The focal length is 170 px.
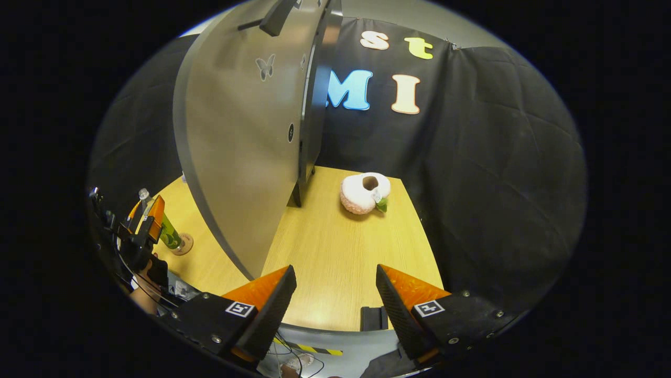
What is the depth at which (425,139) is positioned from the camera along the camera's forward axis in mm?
822

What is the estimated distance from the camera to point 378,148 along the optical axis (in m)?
0.864

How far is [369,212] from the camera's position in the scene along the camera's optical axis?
0.545 metres

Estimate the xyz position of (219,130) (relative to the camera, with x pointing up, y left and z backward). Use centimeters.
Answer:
(5.8, 9.6, -10.3)

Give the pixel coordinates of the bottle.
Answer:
(169, 233)

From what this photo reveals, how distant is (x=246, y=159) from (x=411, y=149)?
2.963ft

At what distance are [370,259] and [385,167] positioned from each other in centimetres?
66.9

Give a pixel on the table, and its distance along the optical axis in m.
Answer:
(341, 252), 0.394 m

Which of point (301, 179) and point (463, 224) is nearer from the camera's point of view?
point (301, 179)

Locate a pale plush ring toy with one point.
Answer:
(364, 193)

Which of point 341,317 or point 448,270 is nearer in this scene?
point 341,317

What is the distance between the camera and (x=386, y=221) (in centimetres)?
51.2

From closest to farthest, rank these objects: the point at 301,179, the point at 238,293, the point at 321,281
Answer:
the point at 238,293
the point at 321,281
the point at 301,179

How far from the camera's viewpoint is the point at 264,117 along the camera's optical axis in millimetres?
181

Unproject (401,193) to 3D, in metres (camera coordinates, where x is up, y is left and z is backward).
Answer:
(-0.001, -0.277, -0.677)

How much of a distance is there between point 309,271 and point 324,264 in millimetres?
41

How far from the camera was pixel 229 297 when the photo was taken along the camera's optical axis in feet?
0.245

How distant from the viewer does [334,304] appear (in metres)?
0.270

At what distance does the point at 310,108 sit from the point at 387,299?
41.9 centimetres

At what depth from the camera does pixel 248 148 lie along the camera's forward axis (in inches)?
6.44
